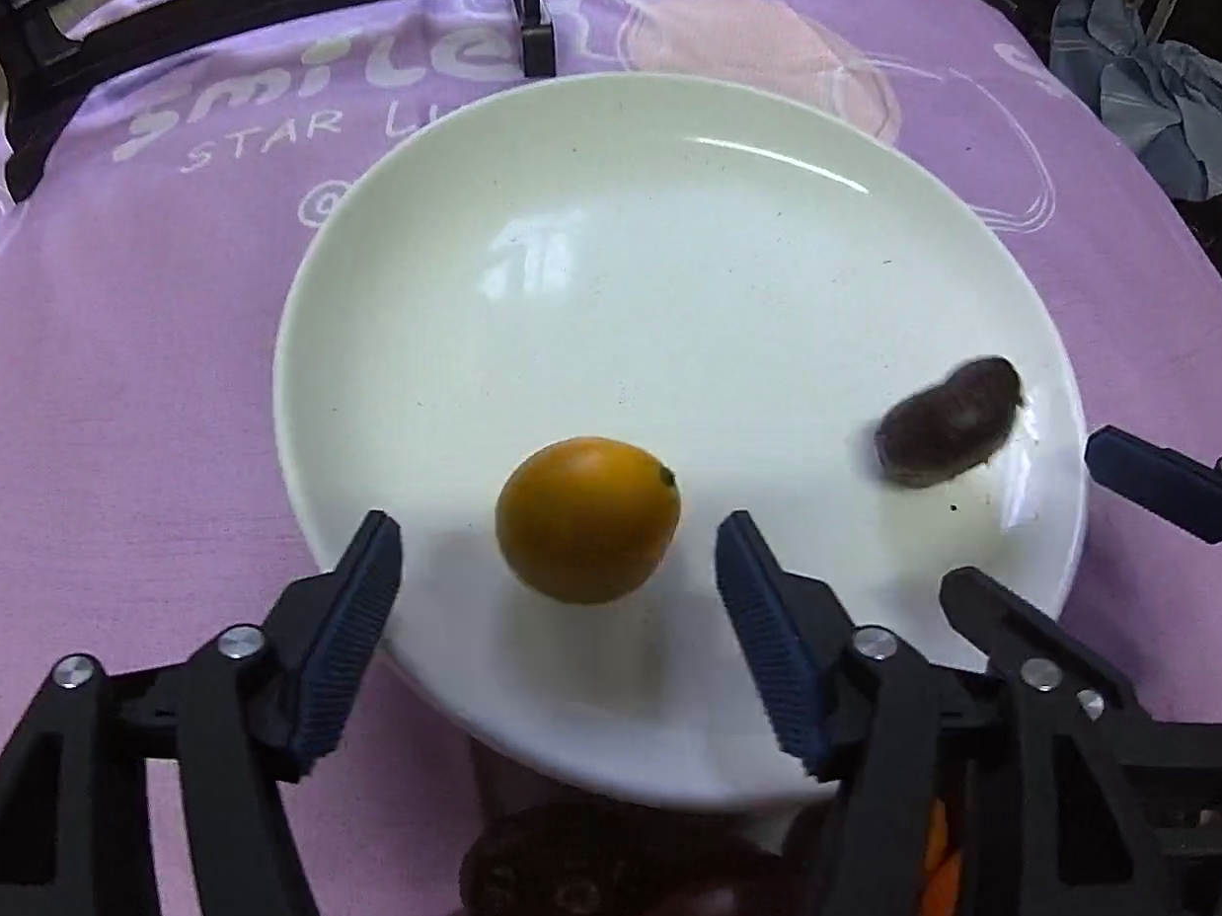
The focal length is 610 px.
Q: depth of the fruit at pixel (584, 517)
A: I'd estimate 11.7cm.
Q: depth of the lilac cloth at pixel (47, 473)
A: I'd estimate 16.2cm.
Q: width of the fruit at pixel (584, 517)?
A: 3.7cm, roughly.
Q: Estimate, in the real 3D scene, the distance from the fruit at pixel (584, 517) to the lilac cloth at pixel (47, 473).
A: They're about 19.8cm apart.
